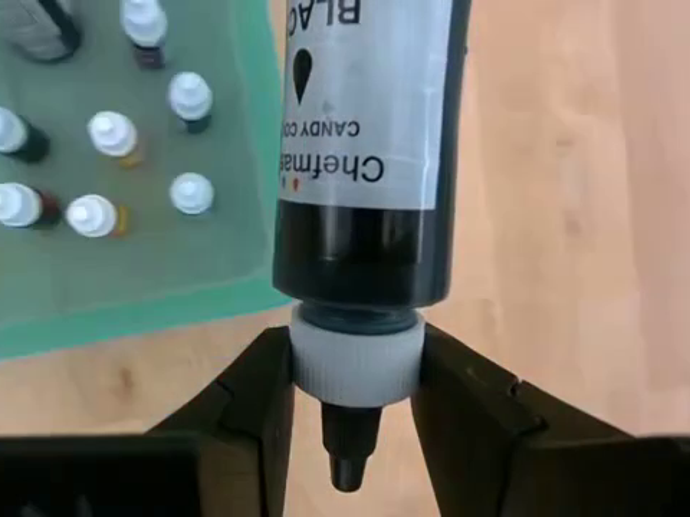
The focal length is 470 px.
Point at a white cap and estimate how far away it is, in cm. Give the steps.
Location: (190, 91)
Opposite edges: (190, 72), (190, 119)
Apparent span = 119 - 72 = 47 px
True span ≈ 2.0 cm
Distance = focal length · true span / apparent span = 470 · 2.0 / 47 = 20.0 cm
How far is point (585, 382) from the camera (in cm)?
26.7
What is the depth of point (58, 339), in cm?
21.9
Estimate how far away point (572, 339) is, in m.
0.265
